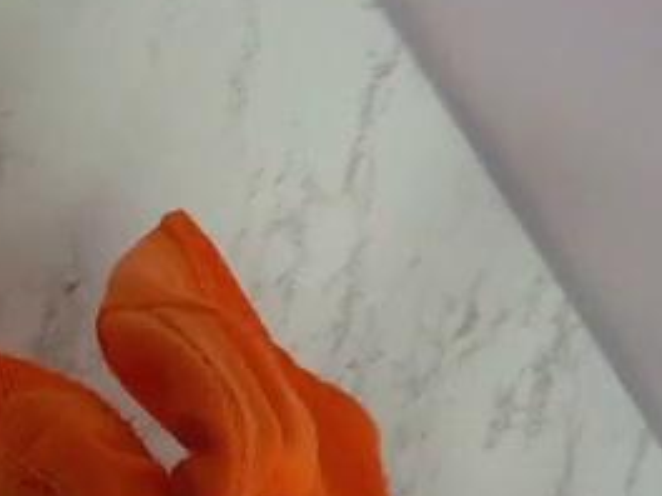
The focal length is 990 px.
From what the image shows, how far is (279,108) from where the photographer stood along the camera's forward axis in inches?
22.64

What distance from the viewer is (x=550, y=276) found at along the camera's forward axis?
759 mm

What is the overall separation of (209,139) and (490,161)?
0.775 feet

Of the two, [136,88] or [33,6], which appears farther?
[136,88]

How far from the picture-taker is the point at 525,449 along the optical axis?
2.454 ft

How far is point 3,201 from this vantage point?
0.46 metres

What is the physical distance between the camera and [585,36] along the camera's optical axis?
578 mm

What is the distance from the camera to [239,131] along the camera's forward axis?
55.5 centimetres

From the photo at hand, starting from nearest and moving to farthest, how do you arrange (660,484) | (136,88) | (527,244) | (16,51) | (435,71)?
(16,51) → (136,88) → (435,71) → (527,244) → (660,484)

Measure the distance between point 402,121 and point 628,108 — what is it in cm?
13.0

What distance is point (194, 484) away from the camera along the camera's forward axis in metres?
0.13

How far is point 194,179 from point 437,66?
7.82 inches

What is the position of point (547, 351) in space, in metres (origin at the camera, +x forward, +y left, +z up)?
(0.760, -0.159, -0.079)

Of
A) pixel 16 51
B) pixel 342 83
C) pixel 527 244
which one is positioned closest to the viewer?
pixel 16 51

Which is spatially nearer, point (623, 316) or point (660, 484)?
point (623, 316)

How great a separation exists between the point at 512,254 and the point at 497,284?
0.03 metres

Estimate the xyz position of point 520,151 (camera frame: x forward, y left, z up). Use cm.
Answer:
(68.2, -12.1, 6.1)

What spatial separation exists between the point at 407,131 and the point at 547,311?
0.20 metres

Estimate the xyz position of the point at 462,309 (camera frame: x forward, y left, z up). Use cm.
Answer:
(69.1, -8.8, -4.3)

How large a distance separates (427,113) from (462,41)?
0.05 meters

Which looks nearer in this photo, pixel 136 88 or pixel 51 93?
pixel 51 93

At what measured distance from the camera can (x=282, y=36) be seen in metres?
0.58

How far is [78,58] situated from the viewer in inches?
19.11
